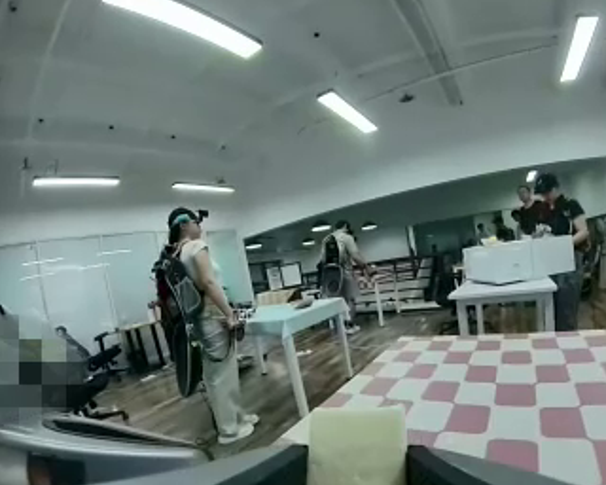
Estimate how far from the lens the spot at <519, 453> is. Give it in metres.
0.22 meters
how much deeper in the frame is the spot at <428, 393> than the spot at <425, 412>
Give it in metres.
0.06 meters
Checking: how far is the spot at <514, 266> from my camera right now, in metres?
1.40 meters
Depth order question: does the spot at <440, 194> come after the spot at <118, 122> going away from the camera? (yes/no)
Yes
Looking at this photo, what's the depth of the spot at <324, 389>, in metres?
2.20 meters
